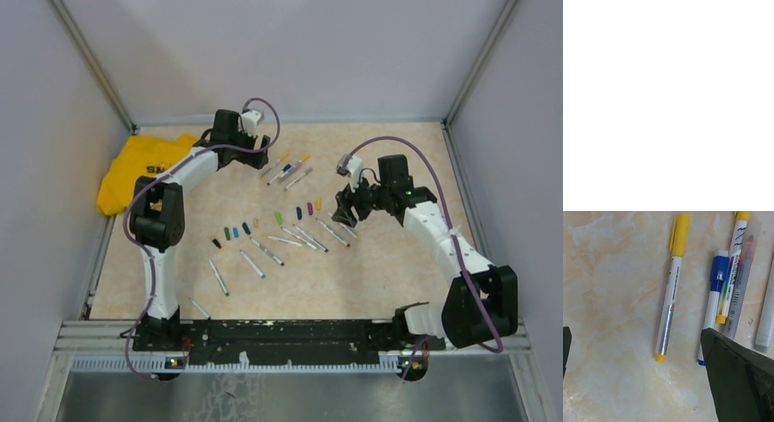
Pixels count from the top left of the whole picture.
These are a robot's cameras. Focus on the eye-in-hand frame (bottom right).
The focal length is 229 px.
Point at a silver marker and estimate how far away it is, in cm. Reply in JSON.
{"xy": [667, 316], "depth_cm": 21.3}
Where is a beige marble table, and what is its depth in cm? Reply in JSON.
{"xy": [563, 252], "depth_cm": 22.1}
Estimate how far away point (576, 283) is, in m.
0.221
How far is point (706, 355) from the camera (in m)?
0.138
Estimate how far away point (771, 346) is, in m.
0.224
